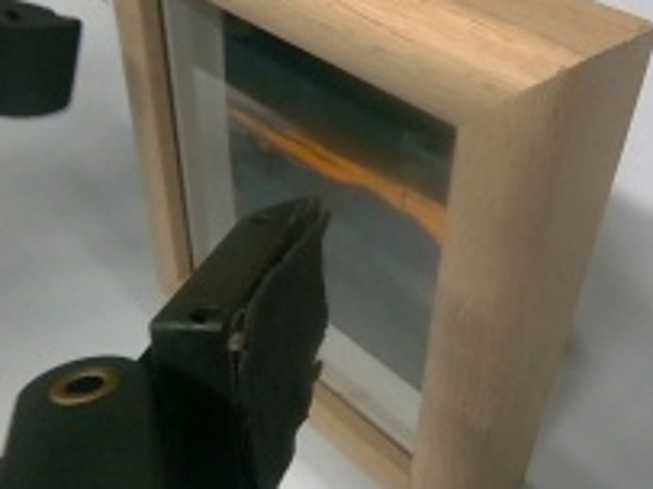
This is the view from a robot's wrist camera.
Q1. Calculate the distance from the spot at 188,432 to the spot at 43,127. Give it in millimeters. Answer in JSON.
A1. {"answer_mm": 272}

Q2. Quick one: the spot at 43,127 nearer the lens than the spot at 303,458? Answer in JSON.
A2. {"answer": false}

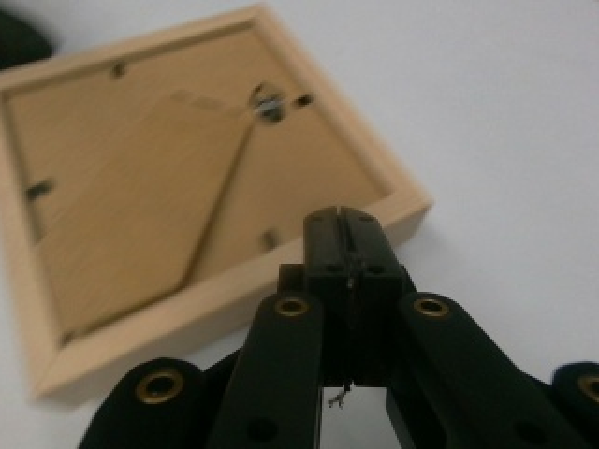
Q3. Calculate the distance from the fold-out stand leg at pixel 154,188 to the spot at 100,330. Give it in millimeters. Answer in JSON.
A3. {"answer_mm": 44}

Q4. Quick one: the spot at 100,330 nearer the lens than the spot at 590,378? Answer in JSON.
A4. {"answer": false}

